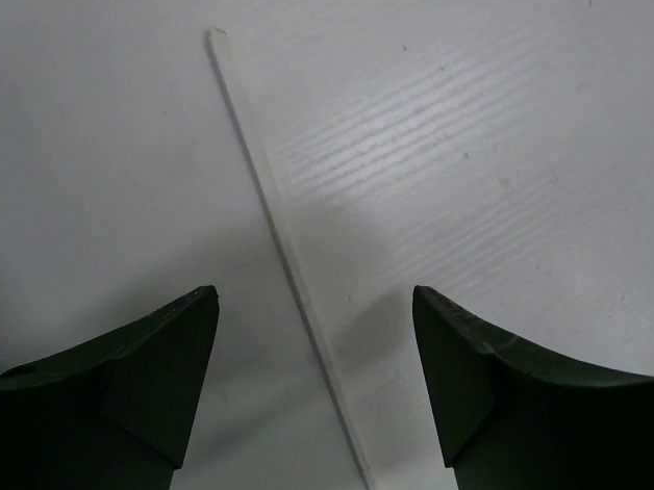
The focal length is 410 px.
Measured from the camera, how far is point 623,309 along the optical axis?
168mm

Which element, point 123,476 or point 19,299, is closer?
point 123,476

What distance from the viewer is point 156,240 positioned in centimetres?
15.7

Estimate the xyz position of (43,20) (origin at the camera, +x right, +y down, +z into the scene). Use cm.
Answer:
(-10.4, -8.2, 14.9)

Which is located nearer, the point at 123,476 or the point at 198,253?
the point at 123,476

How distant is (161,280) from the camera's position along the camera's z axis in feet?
0.520

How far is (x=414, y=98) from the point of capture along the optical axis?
0.515 feet

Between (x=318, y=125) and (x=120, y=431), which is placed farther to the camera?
(x=318, y=125)

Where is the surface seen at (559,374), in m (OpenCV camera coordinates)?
(0.039, 0.021, 0.067)

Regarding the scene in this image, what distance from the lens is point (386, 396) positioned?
0.547 feet

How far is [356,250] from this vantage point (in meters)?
0.161

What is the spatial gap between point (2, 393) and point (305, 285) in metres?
0.114

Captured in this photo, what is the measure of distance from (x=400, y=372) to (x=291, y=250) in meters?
0.067

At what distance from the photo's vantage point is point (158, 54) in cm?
15.1

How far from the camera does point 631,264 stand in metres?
0.167

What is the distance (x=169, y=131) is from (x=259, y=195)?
0.041m

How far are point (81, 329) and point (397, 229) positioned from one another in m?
0.130

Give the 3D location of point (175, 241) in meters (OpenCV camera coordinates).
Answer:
(-0.059, -0.001, 0.157)

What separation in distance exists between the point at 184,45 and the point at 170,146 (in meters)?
0.038

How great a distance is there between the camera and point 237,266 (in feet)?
0.523

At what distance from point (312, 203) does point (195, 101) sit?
5.8 cm
